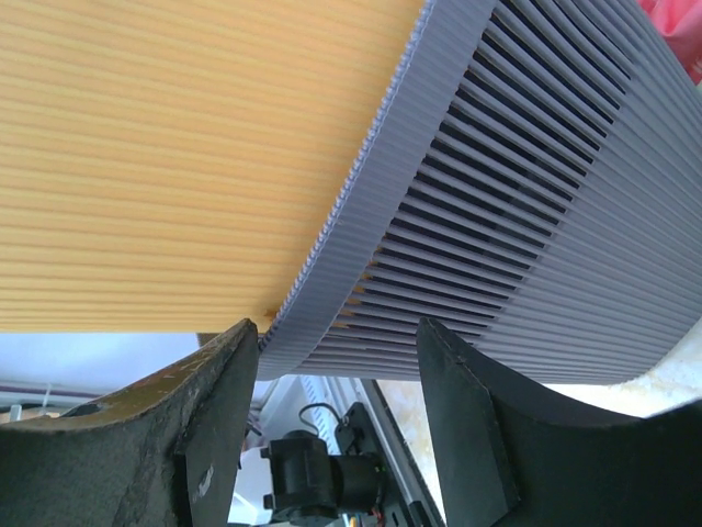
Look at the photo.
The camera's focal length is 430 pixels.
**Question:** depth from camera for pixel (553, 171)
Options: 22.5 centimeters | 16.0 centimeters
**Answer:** 16.0 centimeters

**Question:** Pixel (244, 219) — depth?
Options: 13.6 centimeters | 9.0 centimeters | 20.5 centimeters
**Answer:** 13.6 centimeters

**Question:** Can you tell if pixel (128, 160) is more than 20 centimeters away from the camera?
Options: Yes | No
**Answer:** No

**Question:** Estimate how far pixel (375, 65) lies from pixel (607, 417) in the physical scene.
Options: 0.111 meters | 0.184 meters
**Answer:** 0.111 meters

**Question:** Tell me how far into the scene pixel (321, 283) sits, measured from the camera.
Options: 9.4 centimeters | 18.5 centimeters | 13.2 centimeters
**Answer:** 13.2 centimeters

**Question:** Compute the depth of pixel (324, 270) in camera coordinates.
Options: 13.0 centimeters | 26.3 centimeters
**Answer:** 13.0 centimeters

